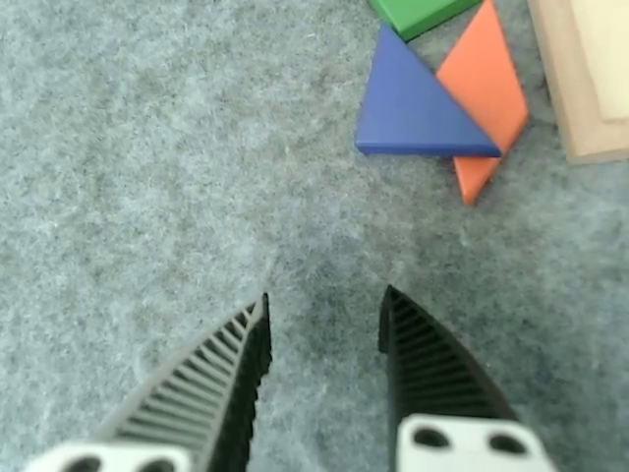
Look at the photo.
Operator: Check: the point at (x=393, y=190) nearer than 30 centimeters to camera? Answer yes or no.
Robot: Yes.
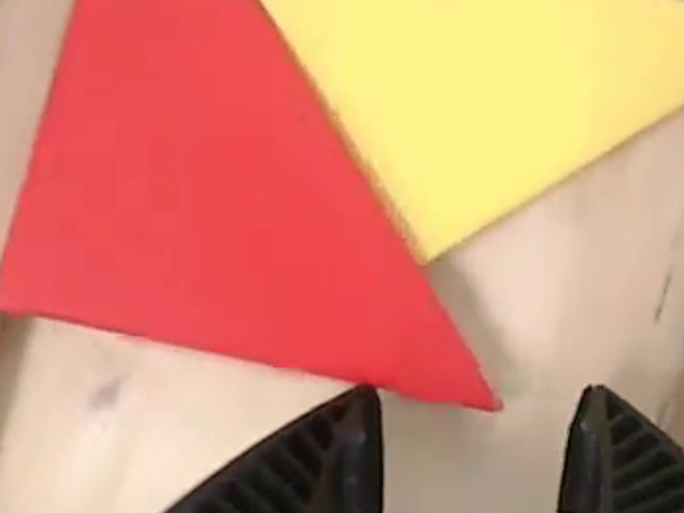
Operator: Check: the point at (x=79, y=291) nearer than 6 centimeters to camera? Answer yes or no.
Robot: No.
